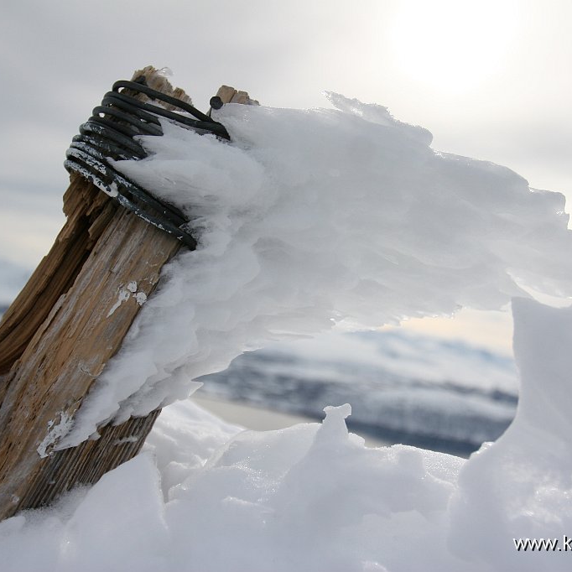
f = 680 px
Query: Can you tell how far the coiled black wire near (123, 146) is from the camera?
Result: 40.5 cm
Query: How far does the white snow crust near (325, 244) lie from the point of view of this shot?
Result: 44.6 cm
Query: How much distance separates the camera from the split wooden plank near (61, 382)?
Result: 41.1 cm
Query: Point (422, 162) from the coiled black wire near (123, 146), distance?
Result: 18.5 cm
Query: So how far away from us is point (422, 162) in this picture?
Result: 43.4 cm
